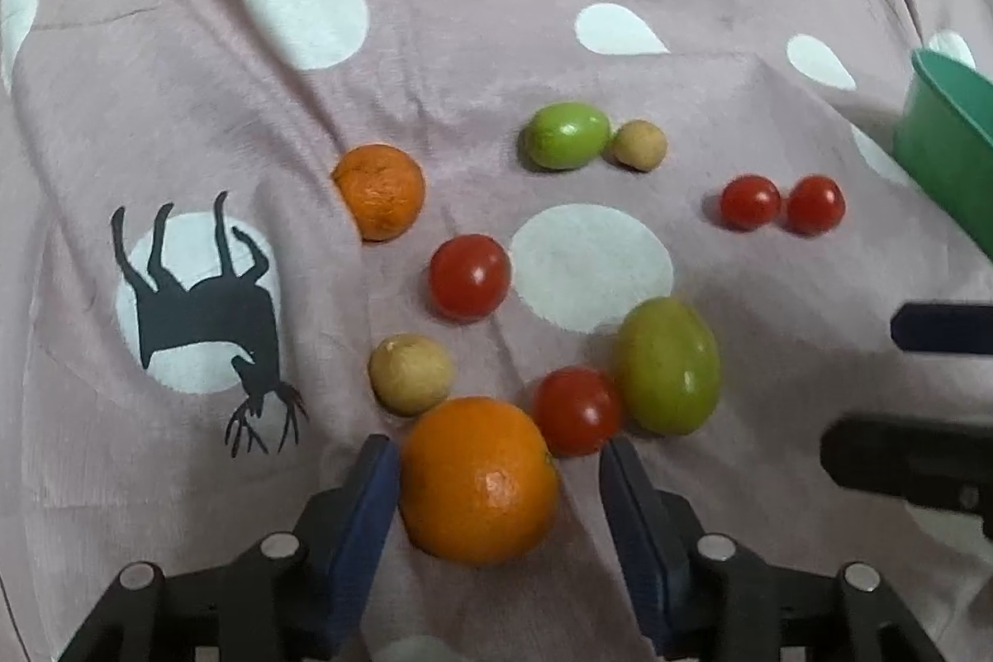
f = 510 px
The large oval fruit seen at x=669, y=369 — depth in centimeters?
Answer: Around 14.4 cm.
If you measured from the camera, would the tomato seen at x=467, y=269 or the big orange seen at x=476, y=466 be closer?
Answer: The big orange.
Not the length, the width: how wide is the tomato seen at x=467, y=269 in centimeters?
Answer: Around 2.9 cm.
